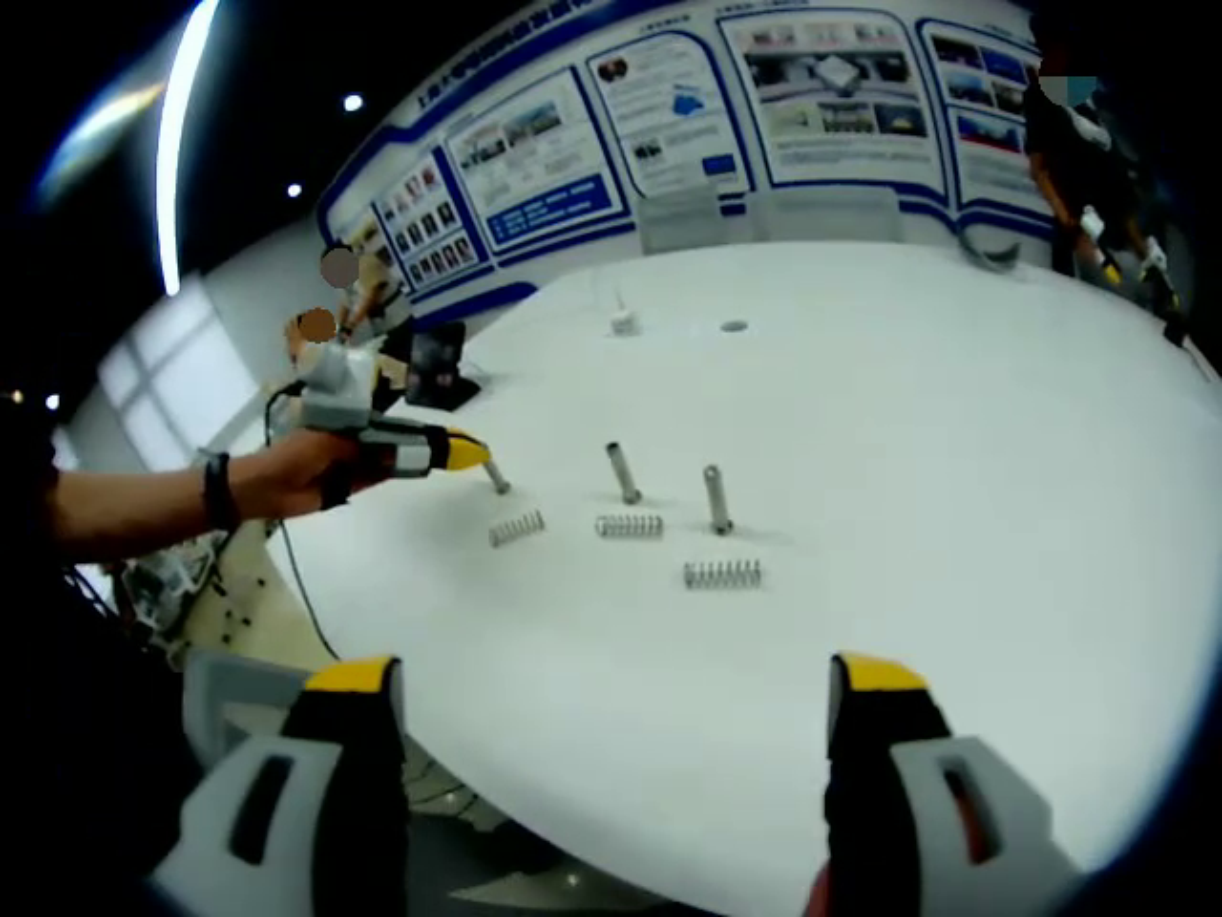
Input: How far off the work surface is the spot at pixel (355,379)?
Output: 18.2 cm
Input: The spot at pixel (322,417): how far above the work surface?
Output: 17.4 cm
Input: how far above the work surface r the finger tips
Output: 10.8 cm
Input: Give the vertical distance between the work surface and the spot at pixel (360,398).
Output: 16.7 cm
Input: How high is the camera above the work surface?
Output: 23.2 cm
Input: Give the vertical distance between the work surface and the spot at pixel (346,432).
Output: 15.1 cm
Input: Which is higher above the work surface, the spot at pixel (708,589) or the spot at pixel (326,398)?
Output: the spot at pixel (326,398)
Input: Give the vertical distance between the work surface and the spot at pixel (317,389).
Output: 19.5 cm
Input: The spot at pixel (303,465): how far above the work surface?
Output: 15.5 cm
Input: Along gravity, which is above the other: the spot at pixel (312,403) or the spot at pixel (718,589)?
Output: the spot at pixel (312,403)
